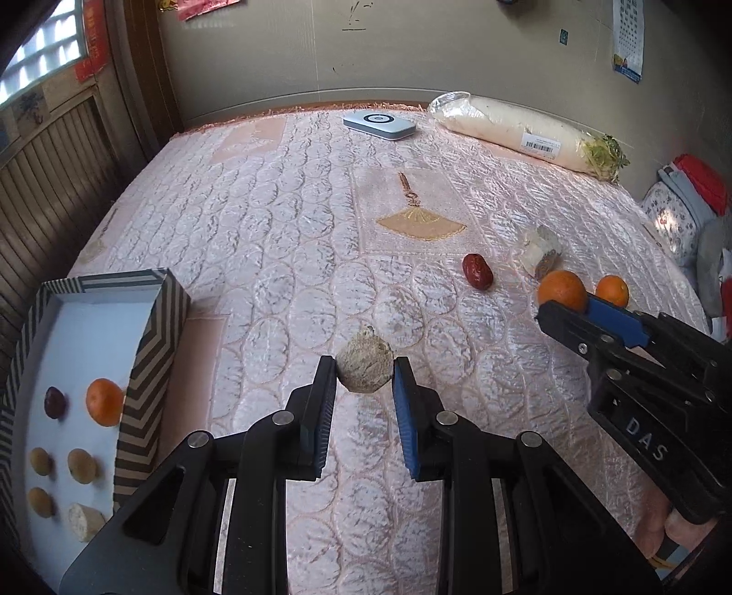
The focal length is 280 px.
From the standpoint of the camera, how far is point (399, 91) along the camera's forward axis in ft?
1.777

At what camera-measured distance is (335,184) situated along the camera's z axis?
0.847ft

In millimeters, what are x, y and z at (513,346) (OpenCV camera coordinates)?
(96, 30, 160)

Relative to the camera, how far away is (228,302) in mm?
180

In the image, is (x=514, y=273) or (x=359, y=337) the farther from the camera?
(x=514, y=273)

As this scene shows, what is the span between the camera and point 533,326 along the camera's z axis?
0.551 ft

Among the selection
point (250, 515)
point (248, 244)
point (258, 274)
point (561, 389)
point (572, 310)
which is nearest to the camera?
point (250, 515)

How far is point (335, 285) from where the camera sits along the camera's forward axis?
0.617ft

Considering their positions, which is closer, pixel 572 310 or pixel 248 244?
pixel 572 310

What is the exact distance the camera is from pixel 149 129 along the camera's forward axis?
1.392ft

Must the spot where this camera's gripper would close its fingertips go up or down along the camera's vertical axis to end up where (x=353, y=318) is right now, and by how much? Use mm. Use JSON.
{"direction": "up", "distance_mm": 23}

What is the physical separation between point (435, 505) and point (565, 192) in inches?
14.22

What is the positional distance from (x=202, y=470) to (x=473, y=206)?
27.2 centimetres

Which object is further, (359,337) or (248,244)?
(248,244)

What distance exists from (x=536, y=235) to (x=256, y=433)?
0.230m

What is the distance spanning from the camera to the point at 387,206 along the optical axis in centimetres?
23.9

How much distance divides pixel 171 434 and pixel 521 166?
0.446m

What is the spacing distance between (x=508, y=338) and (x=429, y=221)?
118 millimetres

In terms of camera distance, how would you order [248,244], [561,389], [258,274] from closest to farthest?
[561,389] < [258,274] < [248,244]

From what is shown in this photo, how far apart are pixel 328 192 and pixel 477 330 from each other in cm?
18.0

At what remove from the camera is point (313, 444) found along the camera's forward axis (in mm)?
74

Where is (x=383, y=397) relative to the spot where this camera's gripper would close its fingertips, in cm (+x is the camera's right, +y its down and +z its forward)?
(1.2, 1.9, 1.6)

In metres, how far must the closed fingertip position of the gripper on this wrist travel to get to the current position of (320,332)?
0.048

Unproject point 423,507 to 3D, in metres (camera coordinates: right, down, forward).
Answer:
(0.031, 0.104, 0.110)

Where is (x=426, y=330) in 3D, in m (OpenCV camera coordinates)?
(0.040, 0.019, 0.169)

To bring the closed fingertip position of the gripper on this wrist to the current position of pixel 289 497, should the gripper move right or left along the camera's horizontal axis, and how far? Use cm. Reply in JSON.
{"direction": "left", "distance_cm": 3.6}

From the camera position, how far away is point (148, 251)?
0.705ft
